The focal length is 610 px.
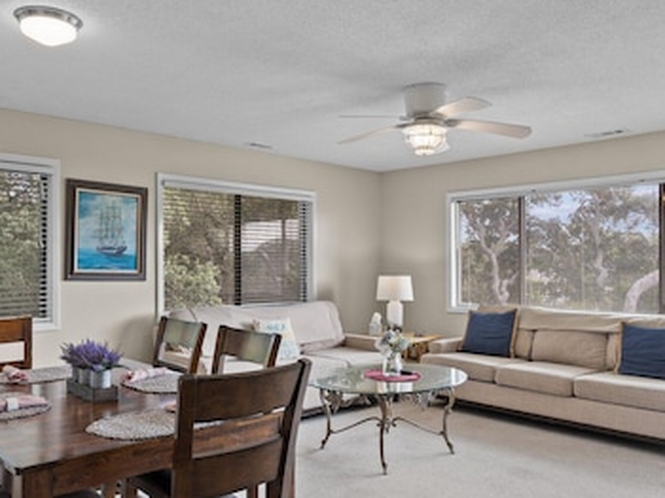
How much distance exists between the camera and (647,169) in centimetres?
520

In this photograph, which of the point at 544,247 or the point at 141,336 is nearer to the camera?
the point at 141,336

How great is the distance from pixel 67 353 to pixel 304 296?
4111 mm

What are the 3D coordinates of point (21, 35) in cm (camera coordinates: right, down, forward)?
(-150, -103, 289)

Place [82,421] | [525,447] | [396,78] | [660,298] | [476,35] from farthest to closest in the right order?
[660,298], [525,447], [396,78], [476,35], [82,421]

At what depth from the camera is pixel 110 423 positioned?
1.89 m

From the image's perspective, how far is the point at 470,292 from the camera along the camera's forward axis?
645 centimetres

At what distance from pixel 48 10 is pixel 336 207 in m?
4.26

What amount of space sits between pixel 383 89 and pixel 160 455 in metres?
2.74

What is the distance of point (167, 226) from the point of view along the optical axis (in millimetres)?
5164

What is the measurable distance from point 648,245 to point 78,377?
4.75m

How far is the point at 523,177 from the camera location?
595 centimetres

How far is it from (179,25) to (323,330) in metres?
3.72

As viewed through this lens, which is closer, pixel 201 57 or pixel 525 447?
pixel 201 57

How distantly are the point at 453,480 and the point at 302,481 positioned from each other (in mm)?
909

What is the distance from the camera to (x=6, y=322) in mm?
2966

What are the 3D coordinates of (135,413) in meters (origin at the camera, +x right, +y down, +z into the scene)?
(-0.68, 0.57, 2.02)

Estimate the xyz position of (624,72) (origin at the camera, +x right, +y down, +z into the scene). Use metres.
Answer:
(1.64, -0.99, 3.59)

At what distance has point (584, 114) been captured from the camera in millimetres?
4508

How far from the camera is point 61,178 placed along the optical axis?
4446 mm

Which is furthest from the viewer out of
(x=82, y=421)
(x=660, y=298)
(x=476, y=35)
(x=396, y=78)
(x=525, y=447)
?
(x=660, y=298)

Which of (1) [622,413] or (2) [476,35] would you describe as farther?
(1) [622,413]

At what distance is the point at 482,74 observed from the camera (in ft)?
11.7
